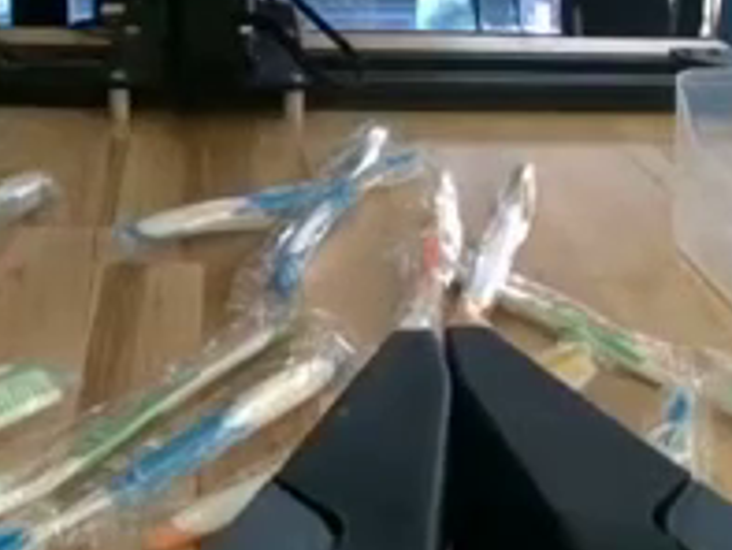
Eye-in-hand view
Point column 57, row 302 is at a depth of 20.0 inches.
In camera coordinates, point column 462, row 295 has a depth of 20.4 inches.
The picture puts point column 354, row 425 at a depth of 3.3 inches.
When point column 269, row 328 and point column 444, row 94 are compared by distance to the camera, the closer is point column 269, row 328.
